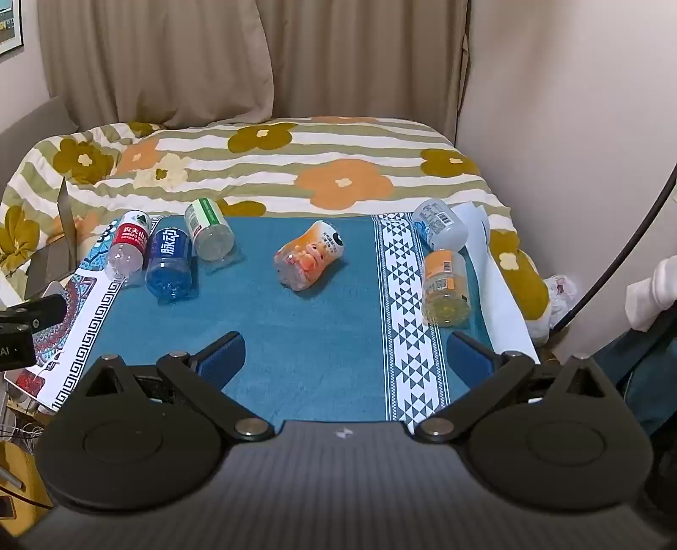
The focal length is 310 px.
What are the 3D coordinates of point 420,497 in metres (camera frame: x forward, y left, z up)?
(0.038, -0.012, -0.037)

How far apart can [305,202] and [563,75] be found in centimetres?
85.7

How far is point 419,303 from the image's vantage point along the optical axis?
398mm

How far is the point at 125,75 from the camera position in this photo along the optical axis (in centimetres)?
111.3

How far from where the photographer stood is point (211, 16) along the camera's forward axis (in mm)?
981

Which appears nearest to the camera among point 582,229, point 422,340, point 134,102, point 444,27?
point 422,340

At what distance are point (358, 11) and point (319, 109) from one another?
53.8 centimetres

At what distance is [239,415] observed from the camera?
0.06 metres

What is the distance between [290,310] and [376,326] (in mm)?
108

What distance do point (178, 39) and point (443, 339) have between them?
158.4 centimetres

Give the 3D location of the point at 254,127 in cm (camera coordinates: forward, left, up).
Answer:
(119.7, 36.9, 55.0)

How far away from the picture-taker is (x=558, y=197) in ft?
2.48

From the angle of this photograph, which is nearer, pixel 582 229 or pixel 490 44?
pixel 582 229

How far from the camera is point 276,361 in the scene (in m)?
0.34

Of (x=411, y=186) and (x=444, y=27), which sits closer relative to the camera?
(x=411, y=186)

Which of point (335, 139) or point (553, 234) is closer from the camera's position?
point (553, 234)

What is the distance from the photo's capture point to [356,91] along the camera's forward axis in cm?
137.4

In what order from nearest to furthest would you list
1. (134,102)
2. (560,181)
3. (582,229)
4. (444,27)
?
(582,229)
(560,181)
(444,27)
(134,102)

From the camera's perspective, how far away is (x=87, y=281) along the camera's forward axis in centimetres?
40.2

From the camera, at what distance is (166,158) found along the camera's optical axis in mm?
1085

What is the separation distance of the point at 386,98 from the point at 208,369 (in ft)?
5.15

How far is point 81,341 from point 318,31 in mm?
1439

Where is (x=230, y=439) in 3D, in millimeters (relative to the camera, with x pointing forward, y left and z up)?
(54, 23, -37)
